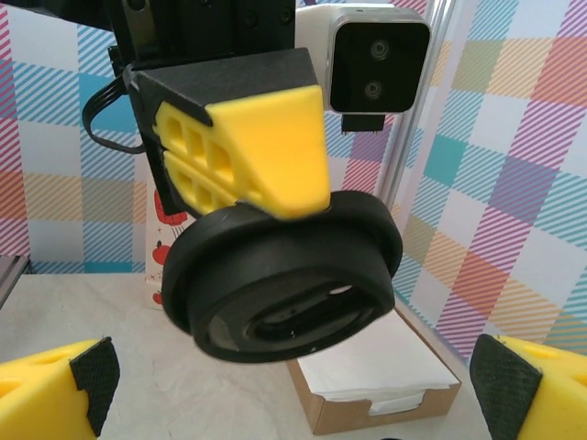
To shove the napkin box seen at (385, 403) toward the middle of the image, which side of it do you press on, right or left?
right
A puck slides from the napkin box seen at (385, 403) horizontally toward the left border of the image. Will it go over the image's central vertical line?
yes
